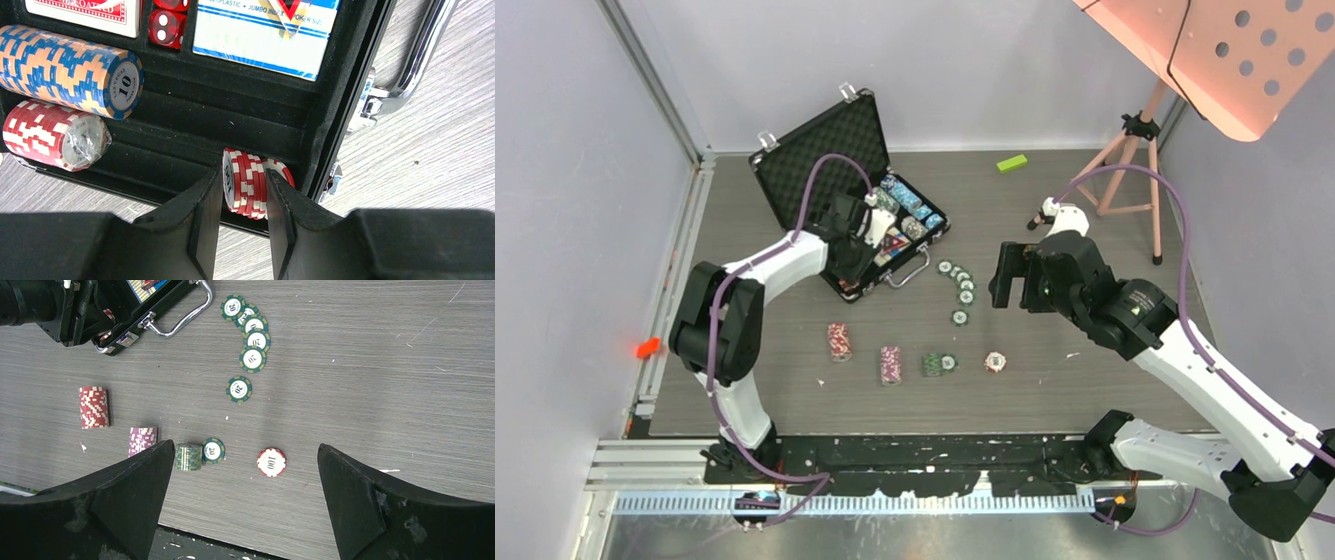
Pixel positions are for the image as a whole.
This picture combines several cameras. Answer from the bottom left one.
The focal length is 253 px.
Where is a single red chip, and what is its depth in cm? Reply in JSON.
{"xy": [271, 462], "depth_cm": 36.1}
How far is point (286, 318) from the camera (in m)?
0.364
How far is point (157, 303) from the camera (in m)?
0.375
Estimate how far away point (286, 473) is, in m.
0.365
